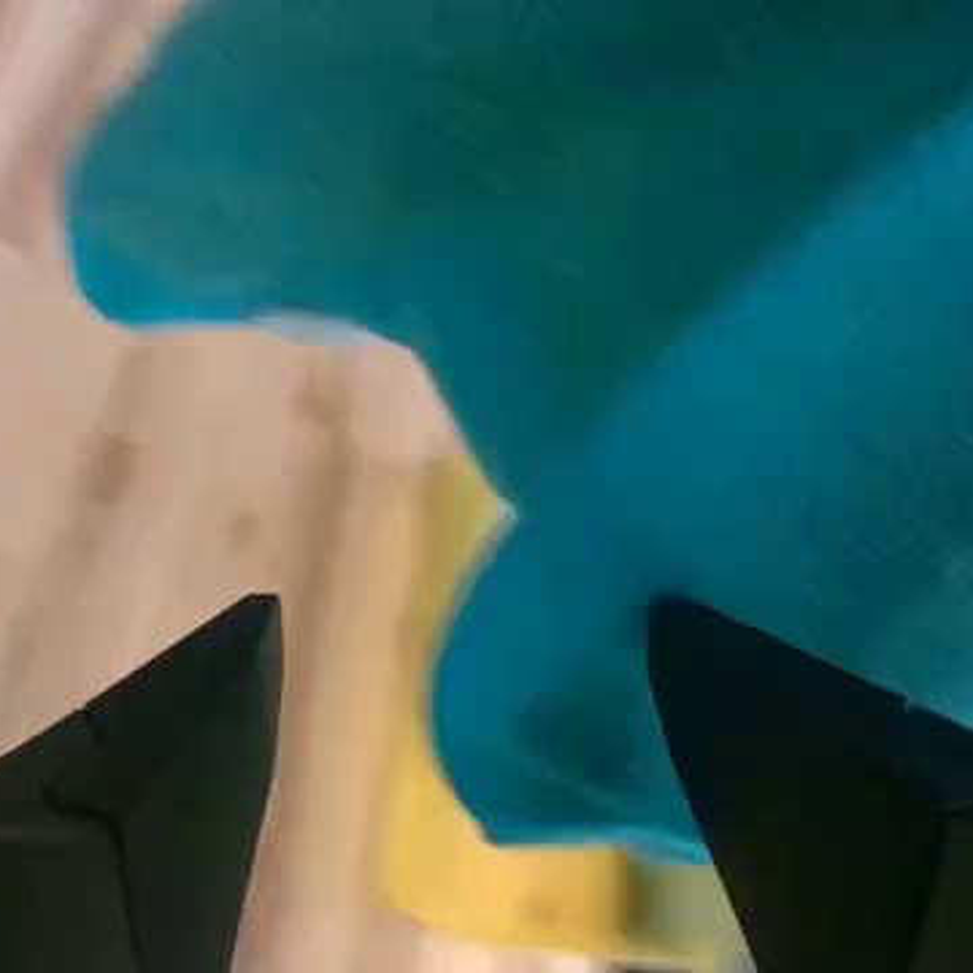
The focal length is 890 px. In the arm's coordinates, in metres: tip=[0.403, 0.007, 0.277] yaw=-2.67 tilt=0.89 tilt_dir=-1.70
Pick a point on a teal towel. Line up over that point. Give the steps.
Teal towel: pixel (887, 363)
Spot straight below the gripper: (480, 634)
Gap right in the picture ≈ 0.020 m
Gap up in the picture ≈ 0.024 m
Picture right, in the arm's axes = (cos(yaw), sin(yaw)) = (cos(-2.67), sin(-2.67)) = (-0.891, -0.454)
Picture up, in the arm's axes = (-sin(yaw), cos(yaw)) = (0.454, -0.891)
Move = gap right * picture right + gap up * picture up = 0.020 * (-0.891, -0.454) + 0.024 * (0.454, -0.891) = (-0.007, -0.030) m
New position = tip + move = (0.403, 0.007) + (-0.007, -0.030) = (0.396, -0.023) m
Distance to move = sqrt((-0.007)^2 + (-0.030)^2) = 0.031 m
Lined up before moving (within 0.02 m)? 0.031 >= 0.02, so no
